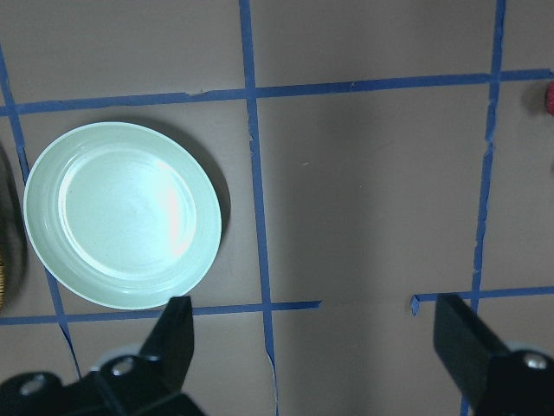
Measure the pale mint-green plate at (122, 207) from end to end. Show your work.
Real size ≈ 19.7 cm
Opposite edges: (37, 159), (206, 272)
Size in pixels = sqrt((206 - 37)^2 + (272 - 159)^2) = 203 px
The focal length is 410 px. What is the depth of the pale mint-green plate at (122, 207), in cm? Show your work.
Depth = focal length * real size / size in pixels = 410 * 19.7 / 203 = 39.8 cm
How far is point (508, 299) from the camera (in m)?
0.465
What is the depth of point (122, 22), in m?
0.377
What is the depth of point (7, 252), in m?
0.444
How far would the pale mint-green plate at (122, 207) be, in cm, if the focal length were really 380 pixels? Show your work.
Depth = focal length * real size / size in pixels = 380 * 19.7 / 203 = 36.9 cm
